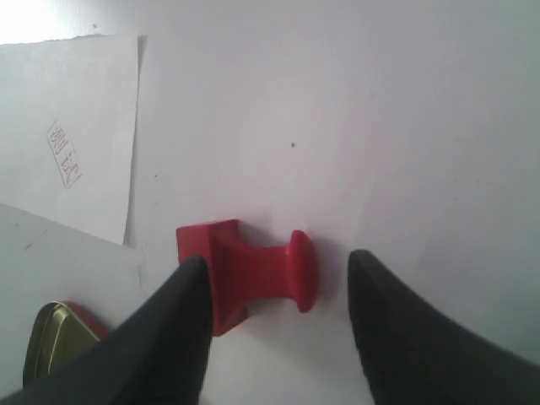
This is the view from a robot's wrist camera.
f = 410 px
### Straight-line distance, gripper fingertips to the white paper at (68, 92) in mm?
182 mm

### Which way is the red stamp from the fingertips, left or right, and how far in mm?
Left 115 mm

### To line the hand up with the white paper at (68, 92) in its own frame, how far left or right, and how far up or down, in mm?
Left 111 mm, then up 38 mm

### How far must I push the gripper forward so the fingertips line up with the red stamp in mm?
131 mm

